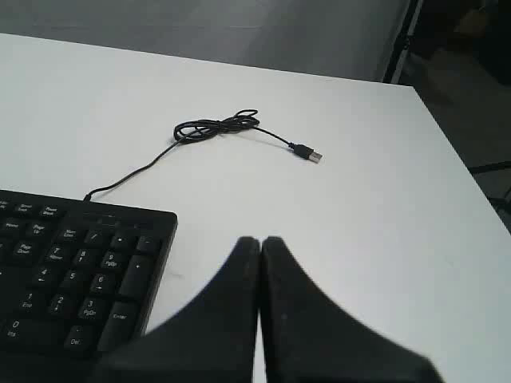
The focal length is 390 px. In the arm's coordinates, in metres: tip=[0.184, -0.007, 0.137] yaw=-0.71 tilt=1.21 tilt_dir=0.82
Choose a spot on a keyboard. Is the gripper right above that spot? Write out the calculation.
Keyboard: pixel (82, 263)
Spot straight below the gripper: below the picture
Error right in the picture ≈ -0.103 m
Error up in the picture ≈ 0.097 m
Picture right, in the arm's axes = (cos(yaw), sin(yaw)) = (cos(-0.71), sin(-0.71)) = (0.758, -0.652)
Picture up, in the arm's axes = (-sin(yaw), cos(yaw)) = (0.652, 0.758)
Move = error right × picture right + error up × picture up = -0.103 × (0.758, -0.652) + 0.097 × (0.652, 0.758) = (-0.015, 0.141) m
Goal = tip + move = (0.184, -0.007) + (-0.015, 0.141) = (0.169, 0.134) m
Length of the move = √((-0.015)² + 0.141²) = 0.142 m
Lined up (within 0.02 m)? 0.142 ≥ 0.02, so no
